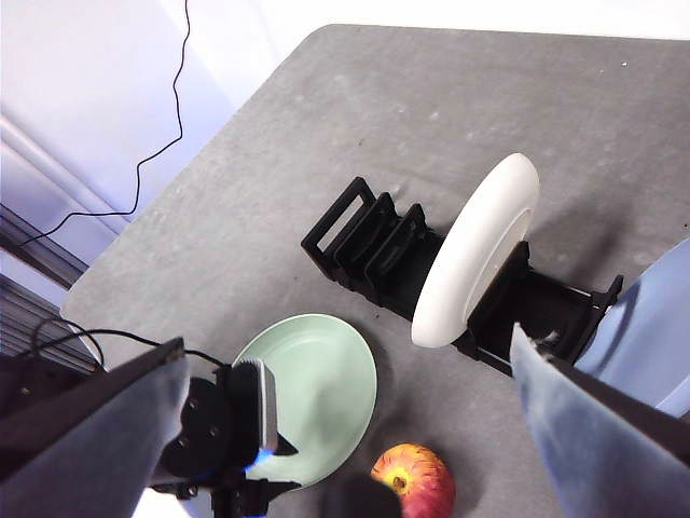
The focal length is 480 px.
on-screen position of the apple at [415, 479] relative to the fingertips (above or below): Below
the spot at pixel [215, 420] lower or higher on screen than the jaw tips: Lower
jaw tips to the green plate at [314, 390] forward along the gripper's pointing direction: 13.9 inches
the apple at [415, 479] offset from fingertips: 2.1 inches to the right, 9.7 inches down and 7.7 inches forward
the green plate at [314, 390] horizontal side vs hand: Left
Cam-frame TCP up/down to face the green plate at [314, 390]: Down
